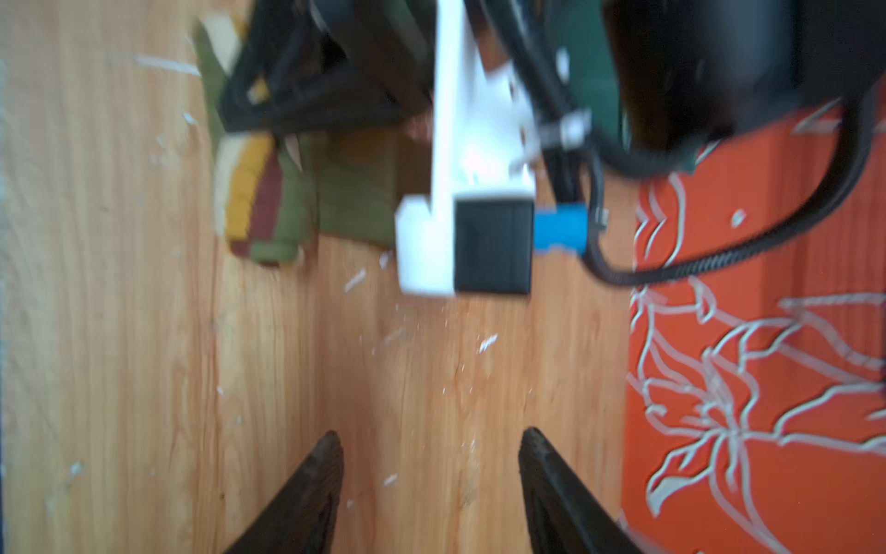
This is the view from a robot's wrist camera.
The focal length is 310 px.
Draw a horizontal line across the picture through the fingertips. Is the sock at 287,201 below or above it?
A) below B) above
B
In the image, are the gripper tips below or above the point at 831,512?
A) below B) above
B
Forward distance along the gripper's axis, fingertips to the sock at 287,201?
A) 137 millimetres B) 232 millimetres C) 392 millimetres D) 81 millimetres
D
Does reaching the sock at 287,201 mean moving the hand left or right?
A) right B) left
B
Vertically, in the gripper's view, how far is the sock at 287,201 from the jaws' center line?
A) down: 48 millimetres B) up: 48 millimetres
B
